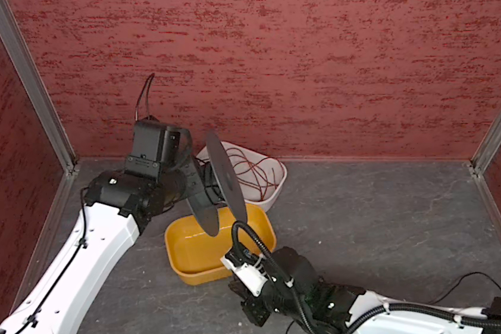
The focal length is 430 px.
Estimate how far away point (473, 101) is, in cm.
111.1
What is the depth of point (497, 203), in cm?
120.3
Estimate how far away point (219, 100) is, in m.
1.107
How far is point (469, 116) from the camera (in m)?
1.149
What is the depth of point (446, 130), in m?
1.182
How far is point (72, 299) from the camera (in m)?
0.458
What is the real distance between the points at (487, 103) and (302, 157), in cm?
50.5
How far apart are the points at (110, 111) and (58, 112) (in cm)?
15.6
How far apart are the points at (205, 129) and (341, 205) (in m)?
0.420
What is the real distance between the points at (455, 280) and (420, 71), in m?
0.501
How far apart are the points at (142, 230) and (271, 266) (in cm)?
20.8
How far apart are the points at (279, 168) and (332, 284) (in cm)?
49.7
